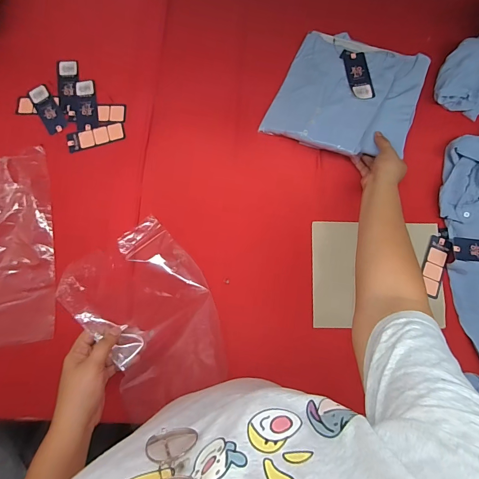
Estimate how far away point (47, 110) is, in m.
0.690
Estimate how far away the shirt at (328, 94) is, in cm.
67.0
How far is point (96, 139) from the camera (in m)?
0.679
